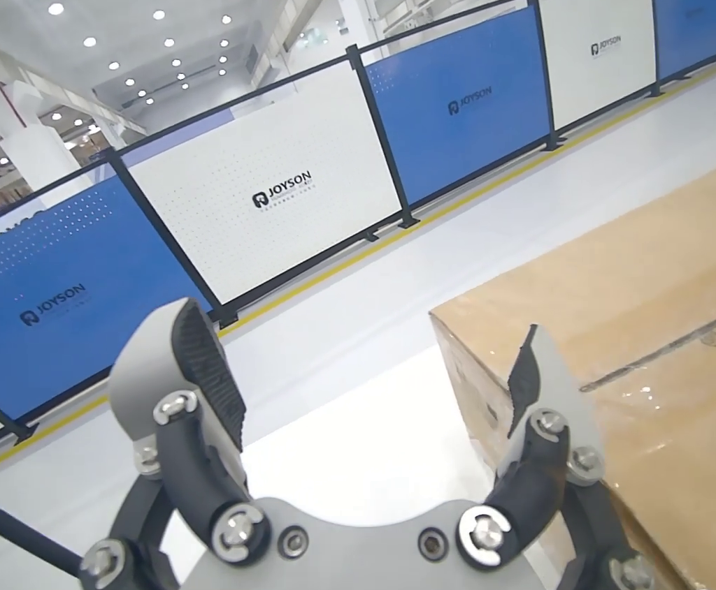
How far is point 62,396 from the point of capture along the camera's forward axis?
1.979 m

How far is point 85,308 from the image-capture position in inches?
74.25

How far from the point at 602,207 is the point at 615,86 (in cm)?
178.3

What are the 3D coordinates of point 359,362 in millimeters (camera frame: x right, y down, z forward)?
(7, 285, 1399)

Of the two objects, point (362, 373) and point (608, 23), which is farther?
point (608, 23)

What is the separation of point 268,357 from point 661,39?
400.4 cm

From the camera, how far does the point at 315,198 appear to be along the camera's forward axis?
2.142 meters

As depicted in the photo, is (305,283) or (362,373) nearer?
(362,373)

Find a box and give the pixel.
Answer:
[675,374]

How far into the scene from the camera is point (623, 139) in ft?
7.453

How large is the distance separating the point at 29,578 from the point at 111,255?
1492 millimetres

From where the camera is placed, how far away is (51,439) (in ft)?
5.664

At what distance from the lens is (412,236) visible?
7.400ft

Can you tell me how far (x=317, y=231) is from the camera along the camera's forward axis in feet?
7.290

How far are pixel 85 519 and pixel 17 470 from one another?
2.771ft

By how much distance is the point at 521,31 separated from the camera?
2.221m

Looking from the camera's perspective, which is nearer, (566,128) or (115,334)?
(115,334)

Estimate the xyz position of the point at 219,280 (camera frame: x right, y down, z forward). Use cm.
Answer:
(-86.8, -9.4, 210.4)
